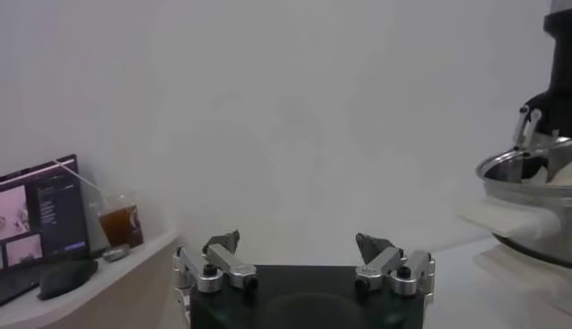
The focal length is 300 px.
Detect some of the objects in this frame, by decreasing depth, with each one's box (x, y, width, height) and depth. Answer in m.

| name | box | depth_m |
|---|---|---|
| laptop | [0, 155, 90, 150] | 0.696 |
| plastic cup | [97, 193, 47, 55] | 0.627 |
| small round metal object | [102, 244, 28, 19] | 0.566 |
| black computer mouse | [38, 260, 60, 40] | 0.452 |

